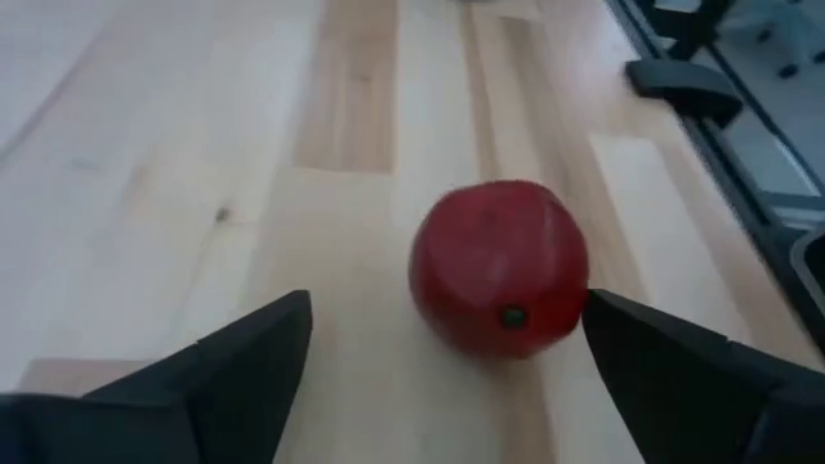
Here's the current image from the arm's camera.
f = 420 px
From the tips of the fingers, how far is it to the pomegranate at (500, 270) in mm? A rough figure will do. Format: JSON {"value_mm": 21}
